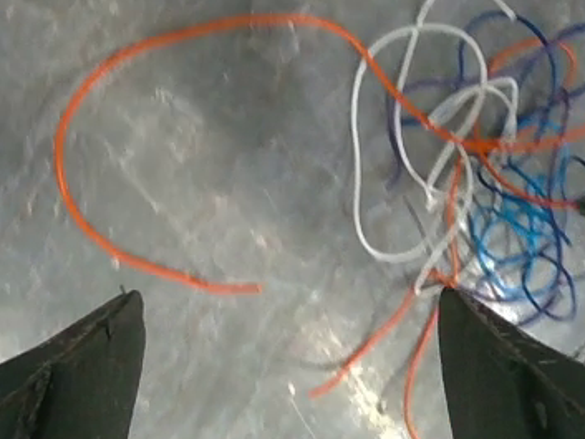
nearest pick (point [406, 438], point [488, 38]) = Point [488, 38].
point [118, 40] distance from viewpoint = 20 cm.
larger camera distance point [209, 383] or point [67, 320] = Point [209, 383].
